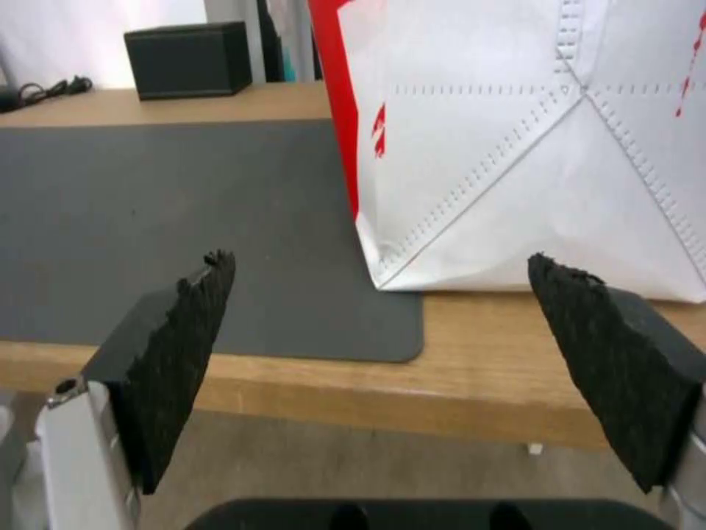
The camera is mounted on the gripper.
mat (x, y) ... (169, 221)
bag visible ... Yep
